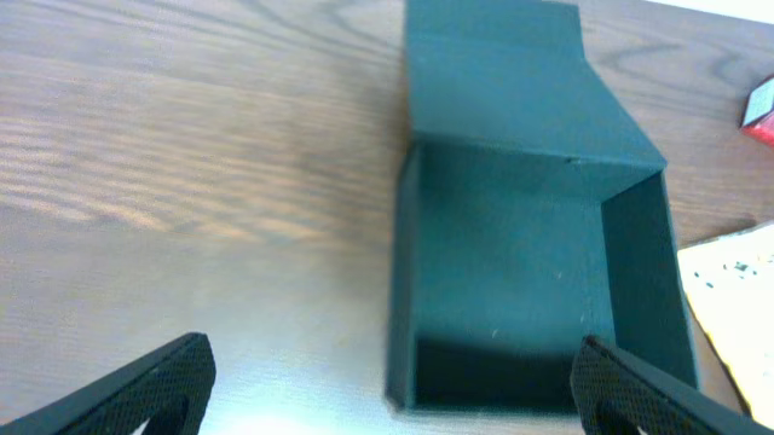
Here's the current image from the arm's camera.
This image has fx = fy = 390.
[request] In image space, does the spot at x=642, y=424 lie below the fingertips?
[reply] yes
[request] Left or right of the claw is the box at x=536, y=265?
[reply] right
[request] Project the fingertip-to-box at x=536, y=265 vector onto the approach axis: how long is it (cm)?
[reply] 22.4
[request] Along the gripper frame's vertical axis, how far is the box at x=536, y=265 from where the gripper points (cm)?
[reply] 11.9 down
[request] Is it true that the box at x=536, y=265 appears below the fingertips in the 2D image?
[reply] no
